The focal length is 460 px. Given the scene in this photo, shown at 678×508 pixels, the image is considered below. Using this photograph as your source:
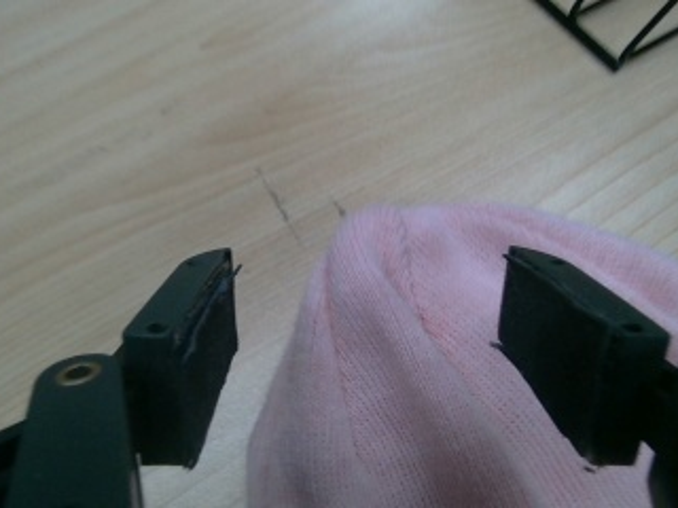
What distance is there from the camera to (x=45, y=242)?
0.616ft

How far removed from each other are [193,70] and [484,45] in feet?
0.456

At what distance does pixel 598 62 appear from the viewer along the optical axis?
0.691ft

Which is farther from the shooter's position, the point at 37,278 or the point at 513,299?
the point at 37,278

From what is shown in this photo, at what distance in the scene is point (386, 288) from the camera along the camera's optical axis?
0.536 ft

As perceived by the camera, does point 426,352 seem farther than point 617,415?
Yes

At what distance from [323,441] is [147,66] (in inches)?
7.59

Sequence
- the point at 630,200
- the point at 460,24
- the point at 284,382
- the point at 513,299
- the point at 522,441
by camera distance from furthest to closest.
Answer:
the point at 460,24
the point at 630,200
the point at 284,382
the point at 522,441
the point at 513,299

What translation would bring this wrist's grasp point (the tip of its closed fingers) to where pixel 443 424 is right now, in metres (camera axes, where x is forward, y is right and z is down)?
(0.022, 0.025, 0.043)

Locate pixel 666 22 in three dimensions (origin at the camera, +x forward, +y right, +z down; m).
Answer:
(0.217, 0.151, -0.107)

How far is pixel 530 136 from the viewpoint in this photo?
19.8 centimetres

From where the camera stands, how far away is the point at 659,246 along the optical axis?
177 mm

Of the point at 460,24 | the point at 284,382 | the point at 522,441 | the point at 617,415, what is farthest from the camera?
the point at 460,24

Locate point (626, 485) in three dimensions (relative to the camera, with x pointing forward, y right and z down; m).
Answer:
(0.132, 0.081, 0.065)

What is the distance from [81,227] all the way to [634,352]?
0.196m

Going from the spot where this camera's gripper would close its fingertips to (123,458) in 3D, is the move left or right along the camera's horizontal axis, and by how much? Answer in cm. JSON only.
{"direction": "left", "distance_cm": 2.9}

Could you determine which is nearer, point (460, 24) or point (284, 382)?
point (284, 382)

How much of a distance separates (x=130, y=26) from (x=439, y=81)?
161 mm

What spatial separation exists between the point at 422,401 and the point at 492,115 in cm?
12.9

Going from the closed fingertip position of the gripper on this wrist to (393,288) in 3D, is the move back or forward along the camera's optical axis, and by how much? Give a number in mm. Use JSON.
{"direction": "forward", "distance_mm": 51}

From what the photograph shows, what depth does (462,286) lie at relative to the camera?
17.1 cm

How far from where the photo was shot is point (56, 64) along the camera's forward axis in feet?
0.738

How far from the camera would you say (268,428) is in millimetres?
156

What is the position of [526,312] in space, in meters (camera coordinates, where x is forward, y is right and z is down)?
(0.096, 0.038, 0.012)

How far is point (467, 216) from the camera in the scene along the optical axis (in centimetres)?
18.1

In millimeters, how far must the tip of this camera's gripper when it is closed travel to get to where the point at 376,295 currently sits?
51

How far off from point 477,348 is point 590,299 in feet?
0.282
